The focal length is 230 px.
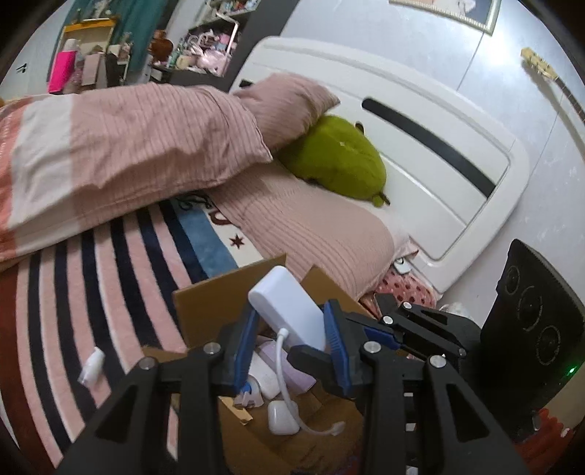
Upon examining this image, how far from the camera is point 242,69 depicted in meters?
1.019

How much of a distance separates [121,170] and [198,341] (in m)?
0.331

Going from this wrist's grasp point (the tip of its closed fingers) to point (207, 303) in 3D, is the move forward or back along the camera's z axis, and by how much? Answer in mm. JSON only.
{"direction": "forward", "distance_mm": 53}

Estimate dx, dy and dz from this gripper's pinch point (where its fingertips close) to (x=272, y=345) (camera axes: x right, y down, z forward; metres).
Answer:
(-0.026, 0.101, 0.158)

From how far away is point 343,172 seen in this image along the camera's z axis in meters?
0.571

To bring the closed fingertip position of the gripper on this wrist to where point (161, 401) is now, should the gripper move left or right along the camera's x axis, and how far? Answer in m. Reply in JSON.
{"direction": "left", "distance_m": 0.045}

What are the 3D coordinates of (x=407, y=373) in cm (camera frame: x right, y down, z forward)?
(4.2, 4.5, 6.4)

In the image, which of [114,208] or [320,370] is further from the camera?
[114,208]

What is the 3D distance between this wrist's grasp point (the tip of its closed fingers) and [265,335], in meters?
0.201

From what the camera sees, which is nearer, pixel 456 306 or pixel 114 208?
pixel 114 208

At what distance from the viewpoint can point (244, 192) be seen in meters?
0.514

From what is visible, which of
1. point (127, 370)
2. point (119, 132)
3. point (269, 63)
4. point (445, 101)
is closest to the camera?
point (127, 370)

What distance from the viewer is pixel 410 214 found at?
2.052ft

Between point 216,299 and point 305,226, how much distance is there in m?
0.303

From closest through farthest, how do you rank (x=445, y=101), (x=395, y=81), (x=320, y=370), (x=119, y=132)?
(x=320, y=370) → (x=119, y=132) → (x=445, y=101) → (x=395, y=81)

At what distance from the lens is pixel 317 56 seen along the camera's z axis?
0.716 meters

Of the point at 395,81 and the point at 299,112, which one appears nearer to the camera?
the point at 299,112

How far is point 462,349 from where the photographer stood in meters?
0.099

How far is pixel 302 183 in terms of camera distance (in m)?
0.627

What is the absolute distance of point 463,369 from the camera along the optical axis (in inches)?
3.55

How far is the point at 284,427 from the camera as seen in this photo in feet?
0.716

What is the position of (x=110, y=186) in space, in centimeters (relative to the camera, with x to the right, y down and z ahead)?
(-32.5, -10.9, 29.5)

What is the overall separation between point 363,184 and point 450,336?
0.532 m

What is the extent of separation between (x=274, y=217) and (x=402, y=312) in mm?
375

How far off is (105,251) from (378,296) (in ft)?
1.949

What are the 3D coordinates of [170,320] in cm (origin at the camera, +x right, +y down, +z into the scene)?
(-18.3, 11.2, 29.2)

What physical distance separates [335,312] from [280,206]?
0.419 m
